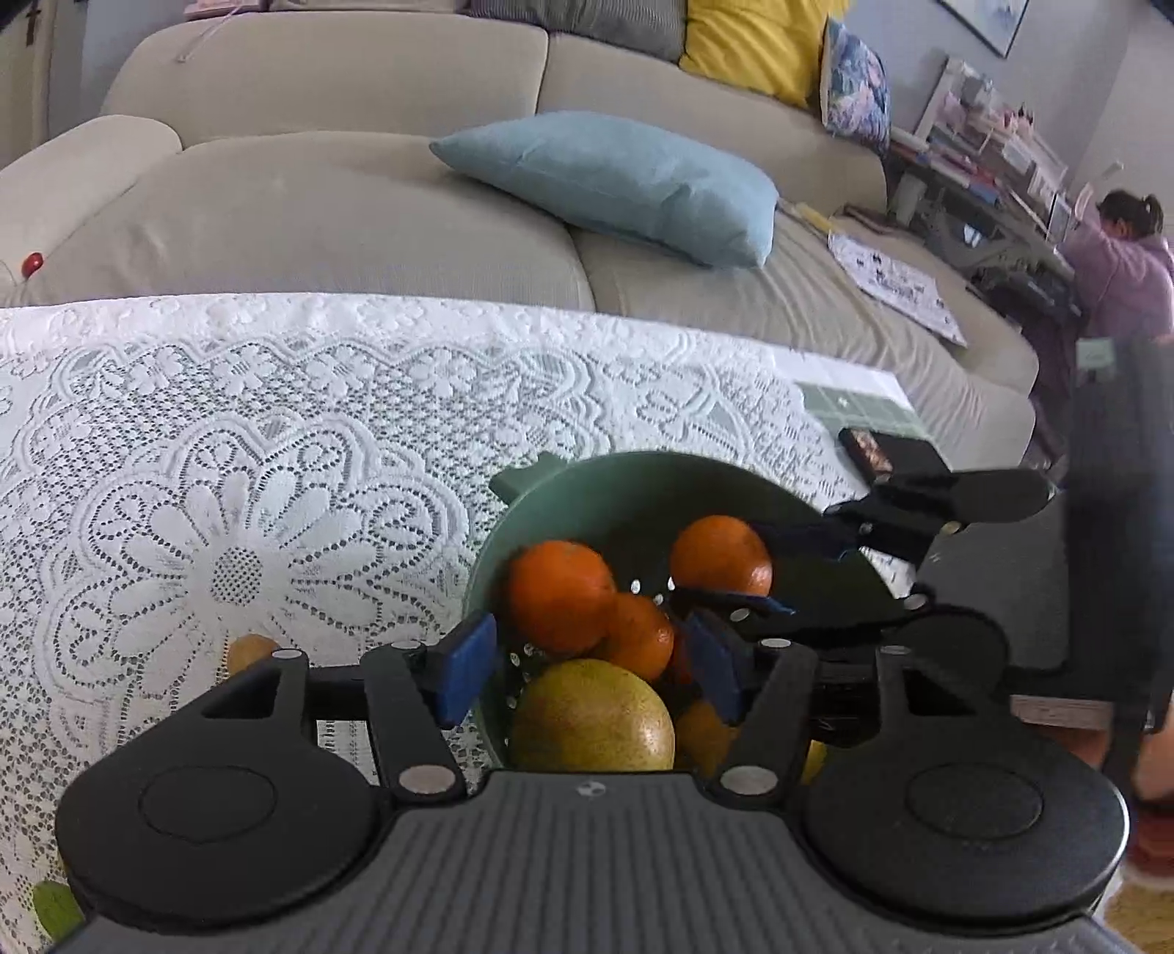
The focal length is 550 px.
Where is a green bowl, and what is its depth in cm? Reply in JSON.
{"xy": [625, 505], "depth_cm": 25.0}
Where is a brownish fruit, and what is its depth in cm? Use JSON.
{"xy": [585, 717], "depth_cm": 17.6}
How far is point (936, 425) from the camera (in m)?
0.766
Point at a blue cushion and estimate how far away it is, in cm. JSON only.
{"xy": [605, 173], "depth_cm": 57.9}
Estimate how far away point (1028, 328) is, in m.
1.154
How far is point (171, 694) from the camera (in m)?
0.179
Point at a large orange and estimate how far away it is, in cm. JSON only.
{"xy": [560, 588], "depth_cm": 19.7}
